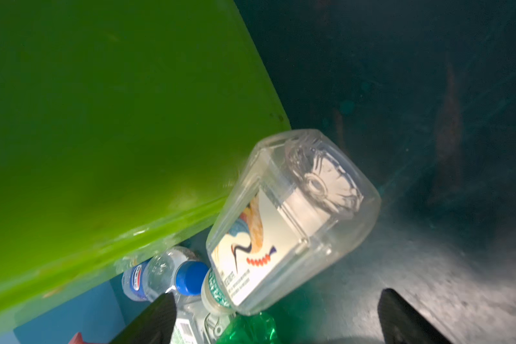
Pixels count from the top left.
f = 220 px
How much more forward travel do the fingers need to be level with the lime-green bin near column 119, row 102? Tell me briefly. Approx. 1.6cm.
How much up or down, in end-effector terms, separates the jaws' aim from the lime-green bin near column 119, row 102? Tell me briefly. You need 7.5cm up.
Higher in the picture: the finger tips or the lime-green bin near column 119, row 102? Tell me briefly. The lime-green bin near column 119, row 102 is higher in the picture.
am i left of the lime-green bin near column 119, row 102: nope
